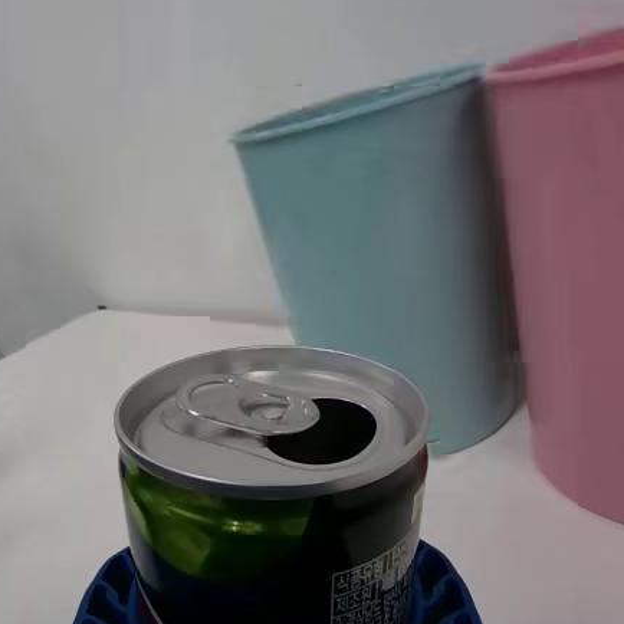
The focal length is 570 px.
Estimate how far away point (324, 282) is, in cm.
32.9
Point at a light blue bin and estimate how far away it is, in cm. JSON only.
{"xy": [393, 226], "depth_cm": 29.8}
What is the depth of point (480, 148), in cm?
29.3
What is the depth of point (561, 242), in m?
0.24
